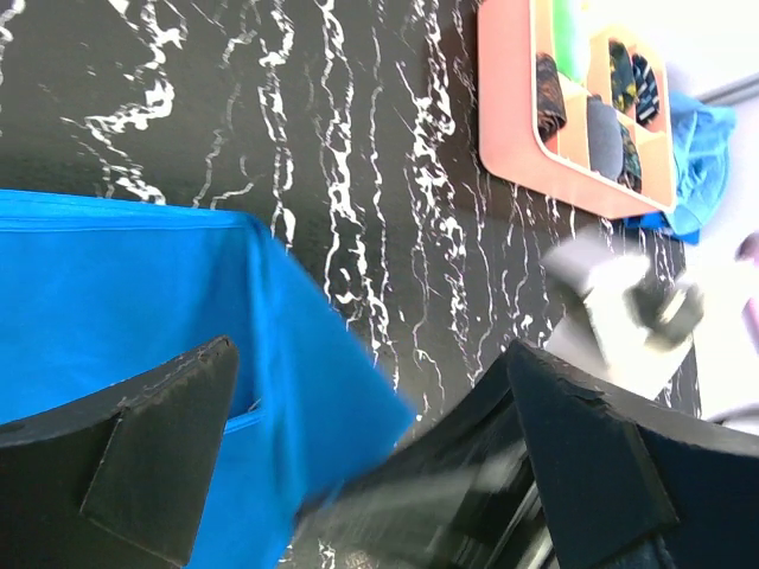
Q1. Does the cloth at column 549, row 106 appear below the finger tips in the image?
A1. no

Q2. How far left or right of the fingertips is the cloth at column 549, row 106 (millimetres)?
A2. right: 169

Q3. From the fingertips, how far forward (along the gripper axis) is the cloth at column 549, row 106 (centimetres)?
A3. 36

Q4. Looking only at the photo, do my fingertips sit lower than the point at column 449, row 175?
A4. yes

